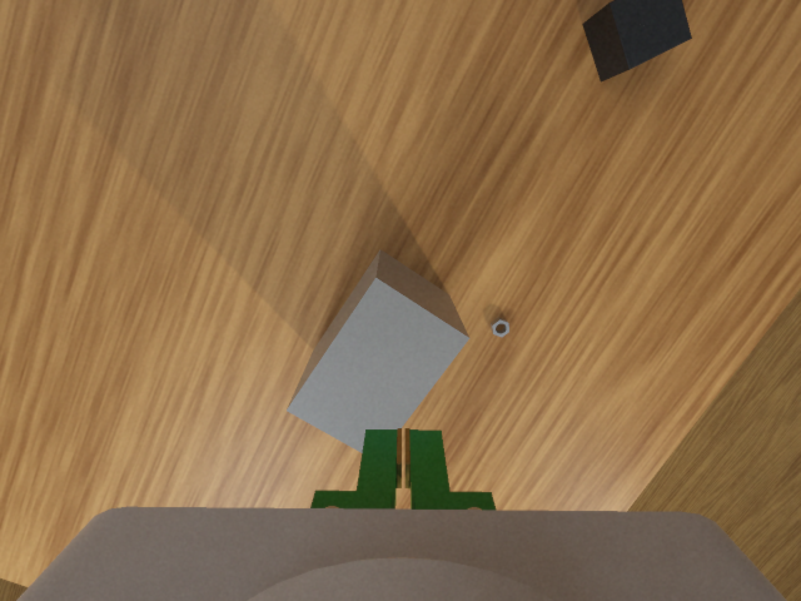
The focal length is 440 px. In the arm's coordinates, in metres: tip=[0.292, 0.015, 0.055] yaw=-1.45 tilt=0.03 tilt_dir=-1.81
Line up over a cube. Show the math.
Cube: pixel (633, 33)
Where the gripper would land: (401, 388)
Error right in the image ≈ 0.103 m
Error up in the image ≈ 0.152 m
Image right, in the arm's axes = (cos(yaw), sin(yaw)) = (cos(-1.45), sin(-1.45)) = (0.121, -0.993)
Image up, in the arm's axes = (-sin(yaw), cos(yaw)) = (0.993, 0.121)
Move = error right · image right + error up · image up = 0.103 · (0.121, -0.993) + 0.152 · (0.993, 0.121) = (0.163, -0.084) m
Goal = tip + move = (0.292, 0.015) + (0.163, -0.084) = (0.455, -0.069) m
Distance to move = √(0.163² + (-0.084)²) = 0.183 m
Already lined up (within 0.02 m)? 0.183 ≥ 0.02, so no
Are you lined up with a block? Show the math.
Block: pixel (379, 354)
Where the gripper would land: (401, 388)
Error right in the image ≈ -0.010 m
Error up in the image ≈ 0.016 m
Image right, in the arm's axes = (cos(yaw), sin(yaw)) = (cos(-1.45), sin(-1.45)) = (0.121, -0.993)
Image up, in the arm's axes = (-sin(yaw), cos(yaw)) = (0.993, 0.121)
Move = error right · image right + error up · image up = -0.010 · (0.121, -0.993) + 0.016 · (0.993, 0.121) = (0.015, 0.012) m
Goal = tip + move = (0.292, 0.015) + (0.015, 0.012) = (0.307, 0.027) m
Distance to move = √(0.015² + 0.012²) = 0.019 m
Lined up (within 0.02 m)? 0.019 < 0.02, so yes
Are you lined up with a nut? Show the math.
Nut: pixel (499, 332)
Where the gripper would land: (401, 388)
Error right in the image ≈ 0.060 m
Error up in the image ≈ 0.002 m
Image right, in the arm's axes = (cos(yaw), sin(yaw)) = (cos(-1.45), sin(-1.45)) = (0.121, -0.993)
Image up, in the arm's axes = (-sin(yaw), cos(yaw)) = (0.993, 0.121)
Move = error right · image right + error up · image up = 0.060 · (0.121, -0.993) + 0.002 · (0.993, 0.121) = (0.009, -0.059) m
Goal = tip + move = (0.292, 0.015) + (0.009, -0.059) = (0.301, -0.044) m
Distance to move = √(0.009² + (-0.059)²) = 0.060 m
Lined up (within 0.02 m)? 0.060 ≥ 0.02, so no
